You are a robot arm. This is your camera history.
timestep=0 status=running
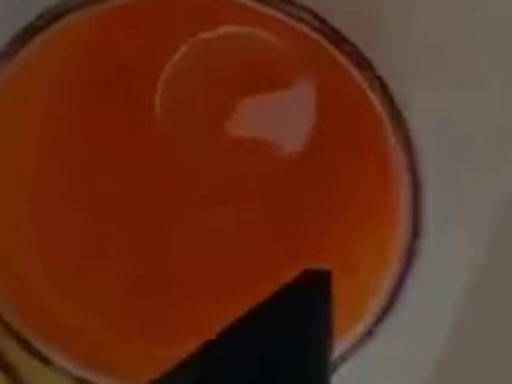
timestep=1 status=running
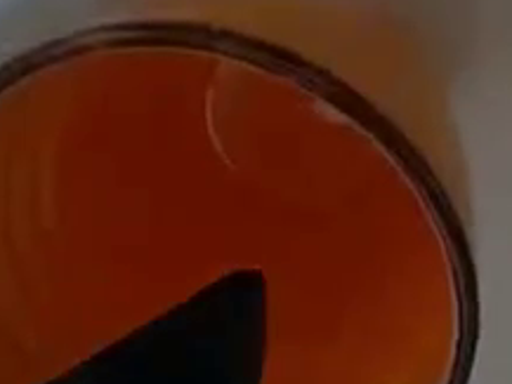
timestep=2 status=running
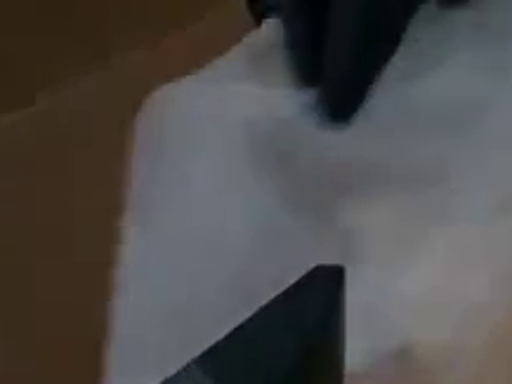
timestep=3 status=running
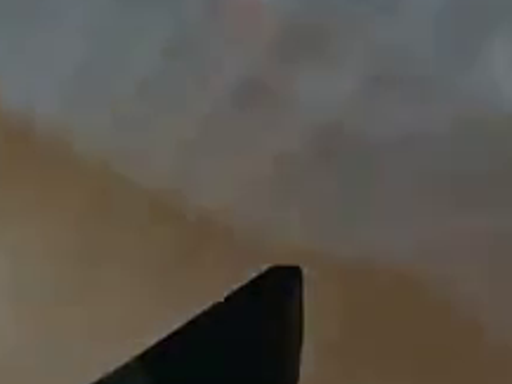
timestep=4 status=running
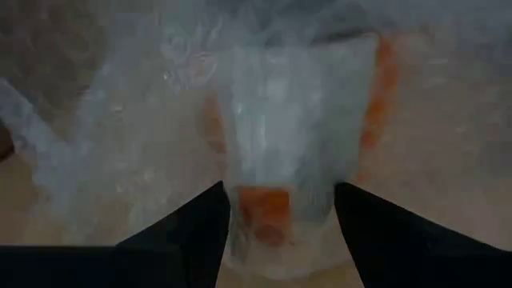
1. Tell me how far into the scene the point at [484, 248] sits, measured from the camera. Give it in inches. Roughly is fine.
2
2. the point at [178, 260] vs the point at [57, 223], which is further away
point at [57, 223]
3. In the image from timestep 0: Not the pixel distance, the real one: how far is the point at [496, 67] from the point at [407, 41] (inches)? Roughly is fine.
1
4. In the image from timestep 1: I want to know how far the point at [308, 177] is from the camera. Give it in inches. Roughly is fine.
8
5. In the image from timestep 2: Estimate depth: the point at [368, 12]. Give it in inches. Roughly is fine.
9
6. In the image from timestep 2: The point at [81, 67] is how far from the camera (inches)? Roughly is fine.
16
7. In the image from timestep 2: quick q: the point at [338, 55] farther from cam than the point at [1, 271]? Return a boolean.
False
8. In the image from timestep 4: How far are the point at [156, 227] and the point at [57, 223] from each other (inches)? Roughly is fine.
6
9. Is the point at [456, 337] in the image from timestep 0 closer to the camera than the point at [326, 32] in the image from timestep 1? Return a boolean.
False
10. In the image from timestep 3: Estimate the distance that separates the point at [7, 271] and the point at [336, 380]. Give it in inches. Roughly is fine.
3
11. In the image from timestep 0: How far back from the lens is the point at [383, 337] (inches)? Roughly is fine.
10
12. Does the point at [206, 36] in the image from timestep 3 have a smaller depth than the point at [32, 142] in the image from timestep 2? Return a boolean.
True
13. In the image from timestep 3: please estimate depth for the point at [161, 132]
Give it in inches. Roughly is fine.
8
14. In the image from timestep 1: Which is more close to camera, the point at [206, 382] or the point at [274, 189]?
point at [206, 382]
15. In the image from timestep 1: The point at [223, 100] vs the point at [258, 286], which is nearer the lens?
point at [258, 286]
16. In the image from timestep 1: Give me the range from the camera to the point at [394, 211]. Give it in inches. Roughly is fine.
8
